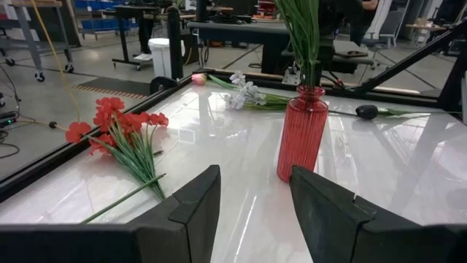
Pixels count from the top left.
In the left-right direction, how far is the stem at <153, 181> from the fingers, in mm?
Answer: 121 mm left
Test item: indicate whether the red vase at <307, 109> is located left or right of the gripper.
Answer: right
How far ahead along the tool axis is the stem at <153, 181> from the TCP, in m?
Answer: ~0.179 m
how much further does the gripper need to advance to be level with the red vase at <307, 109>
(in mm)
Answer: ~195 mm
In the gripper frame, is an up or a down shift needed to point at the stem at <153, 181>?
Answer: down
